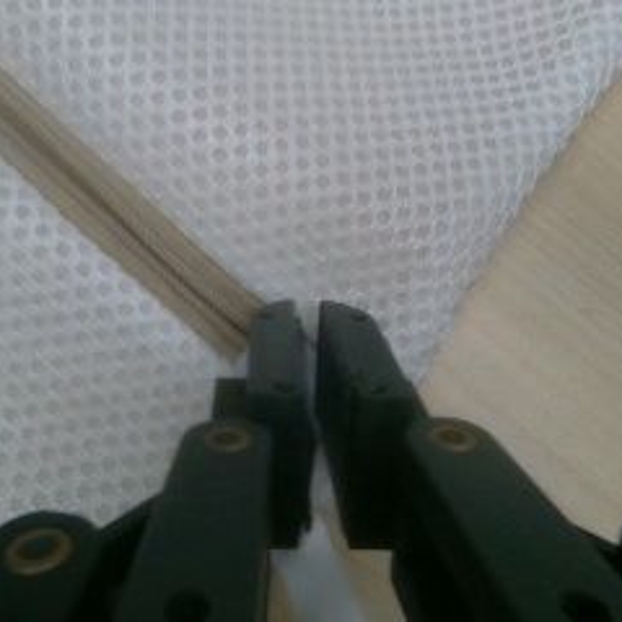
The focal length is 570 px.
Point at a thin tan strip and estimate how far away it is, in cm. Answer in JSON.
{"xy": [58, 156], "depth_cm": 10.1}
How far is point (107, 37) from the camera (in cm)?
10.5
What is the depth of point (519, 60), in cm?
10.8
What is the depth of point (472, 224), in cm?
10.1
